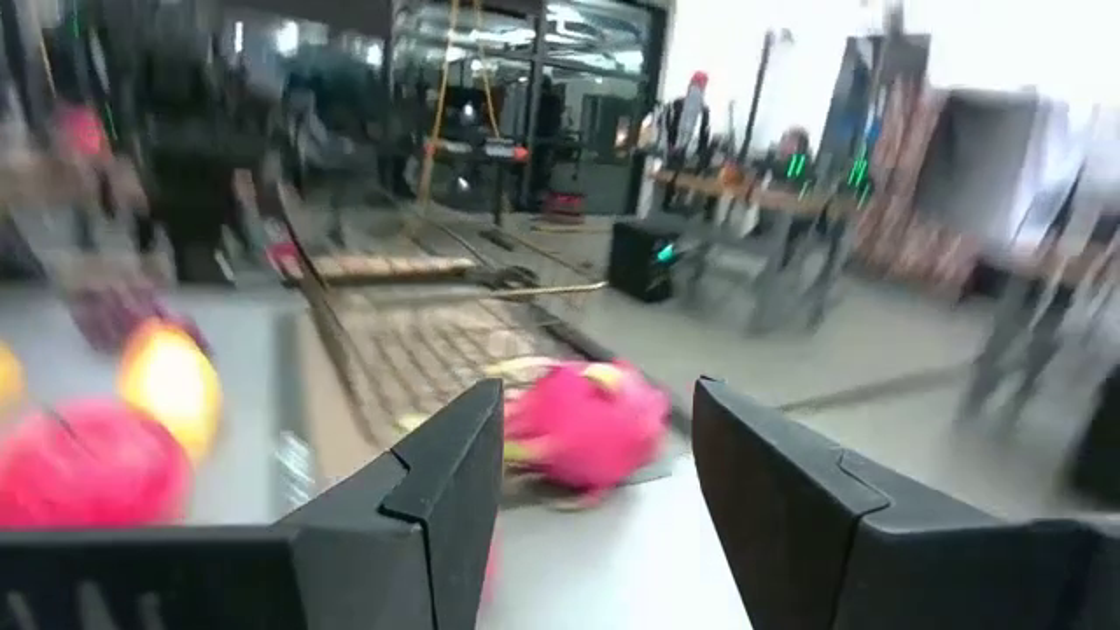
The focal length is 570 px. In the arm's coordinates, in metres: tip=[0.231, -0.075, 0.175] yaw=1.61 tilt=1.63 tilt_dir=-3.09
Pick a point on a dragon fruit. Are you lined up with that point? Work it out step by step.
Dragon fruit: at (587, 426)
Going straight down, the gripper lands: below the picture
Offset right in the picture ≈ 0.034 m
Offset up in the picture ≈ 0.227 m
Picture right, in the arm's axes = (cos(yaw), sin(yaw)) = (cos(1.61), sin(1.61)) = (-0.039, 0.999)
Picture up, in the arm's axes = (-sin(yaw), cos(yaw)) = (-0.999, -0.039)
Move = offset right × picture right + offset up × picture up = 0.034 × (-0.039, 0.999) + 0.227 × (-0.999, -0.039) = (-0.228, 0.025) m
Target = tip + move = (0.231, -0.075) + (-0.228, 0.025) = (0.003, -0.050) m
Length of the move = √((-0.228)² + 0.025²) = 0.229 m
Lined up (within 0.02 m)? 0.229 ≥ 0.02, so no
